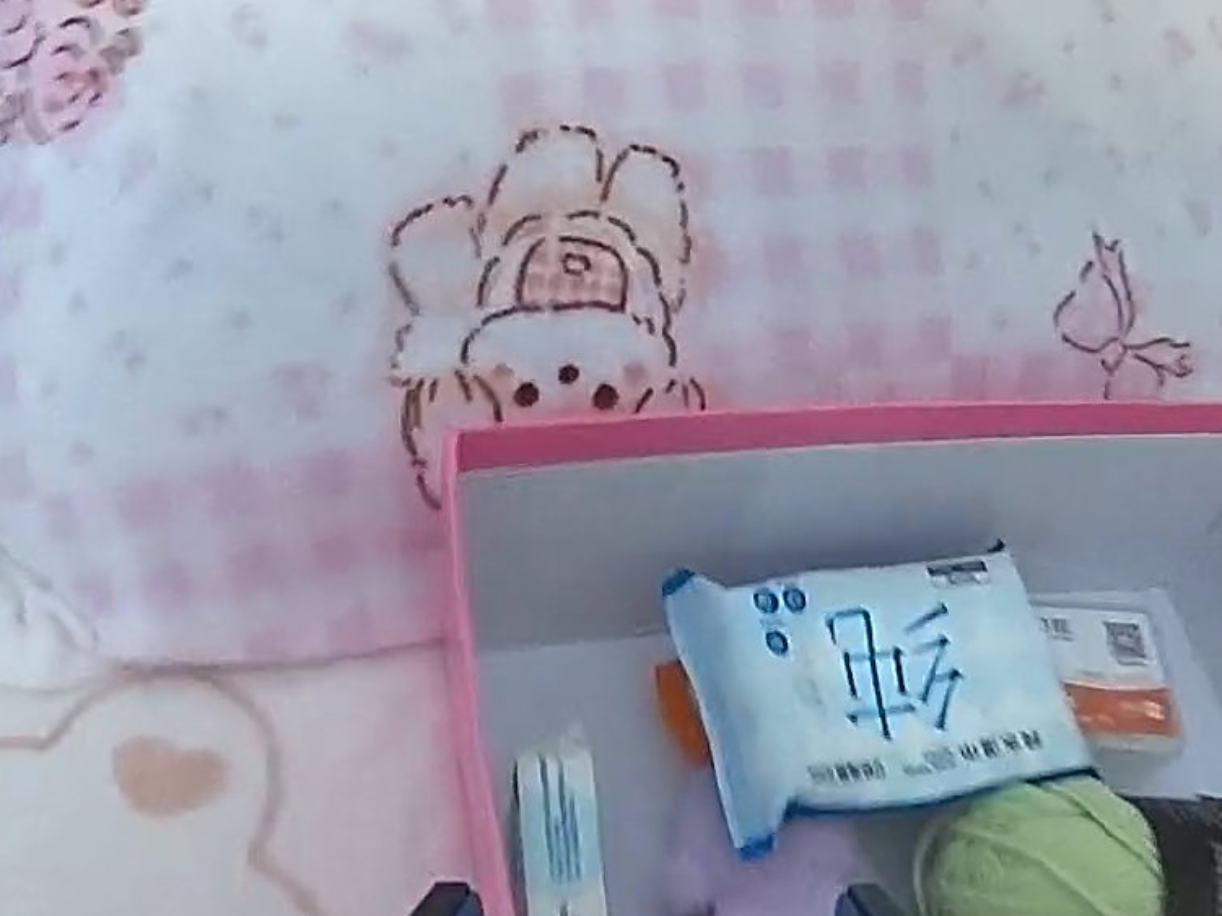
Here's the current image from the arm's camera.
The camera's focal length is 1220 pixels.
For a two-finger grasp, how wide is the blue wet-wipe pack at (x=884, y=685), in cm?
Probably around 7.1 cm.

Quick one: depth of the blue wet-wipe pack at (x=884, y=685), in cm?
34.2 cm, roughly.

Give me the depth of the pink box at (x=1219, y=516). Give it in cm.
Around 40.6 cm.

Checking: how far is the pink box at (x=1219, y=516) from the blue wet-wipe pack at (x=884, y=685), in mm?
Close to 164 mm.

